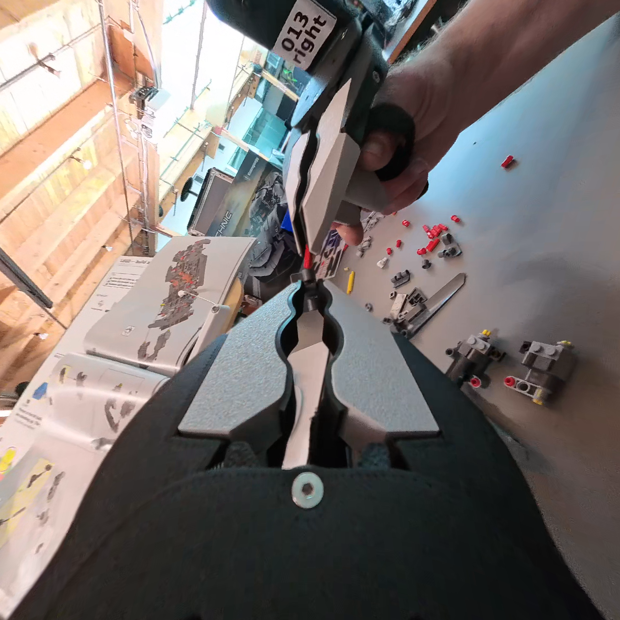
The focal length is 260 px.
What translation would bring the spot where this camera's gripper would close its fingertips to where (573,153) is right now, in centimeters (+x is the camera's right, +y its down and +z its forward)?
(20.2, -10.5, 4.8)

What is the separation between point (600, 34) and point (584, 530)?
37.2cm

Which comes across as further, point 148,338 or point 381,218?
point 381,218

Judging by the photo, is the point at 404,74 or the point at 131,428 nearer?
the point at 131,428

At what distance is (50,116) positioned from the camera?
3.19m

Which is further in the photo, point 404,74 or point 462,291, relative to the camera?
point 462,291

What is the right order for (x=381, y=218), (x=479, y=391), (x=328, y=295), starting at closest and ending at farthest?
(x=328, y=295) → (x=479, y=391) → (x=381, y=218)

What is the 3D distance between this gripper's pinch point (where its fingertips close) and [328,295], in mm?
36

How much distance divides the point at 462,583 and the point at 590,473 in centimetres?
14.9

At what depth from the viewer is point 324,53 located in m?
0.19

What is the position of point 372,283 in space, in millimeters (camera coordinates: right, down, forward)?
(90, -39, 375)

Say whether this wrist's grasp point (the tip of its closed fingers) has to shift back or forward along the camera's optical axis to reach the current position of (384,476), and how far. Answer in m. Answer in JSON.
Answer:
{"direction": "back", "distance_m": 0.101}

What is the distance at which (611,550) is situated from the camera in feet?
0.37

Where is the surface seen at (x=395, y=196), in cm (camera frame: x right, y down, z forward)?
(6.9, -9.1, 20.9)

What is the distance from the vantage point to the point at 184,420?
0.07m

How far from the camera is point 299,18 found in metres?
0.17

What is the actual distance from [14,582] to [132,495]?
1.362 ft

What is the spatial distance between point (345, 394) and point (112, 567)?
0.05 m

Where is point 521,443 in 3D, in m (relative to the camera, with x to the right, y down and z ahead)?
(0.125, 0.079, 0.154)

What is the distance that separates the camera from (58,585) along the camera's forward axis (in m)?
0.04

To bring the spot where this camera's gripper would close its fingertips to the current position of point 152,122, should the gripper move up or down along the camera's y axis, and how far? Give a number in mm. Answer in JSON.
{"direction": "up", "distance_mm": 2701}

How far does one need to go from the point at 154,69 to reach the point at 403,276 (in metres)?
5.35

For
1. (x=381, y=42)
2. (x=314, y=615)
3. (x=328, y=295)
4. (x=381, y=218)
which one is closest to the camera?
(x=314, y=615)

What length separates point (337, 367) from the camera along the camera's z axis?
80mm

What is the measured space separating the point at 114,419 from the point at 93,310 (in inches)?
9.26

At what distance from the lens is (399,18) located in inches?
52.77

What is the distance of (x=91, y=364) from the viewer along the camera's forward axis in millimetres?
347
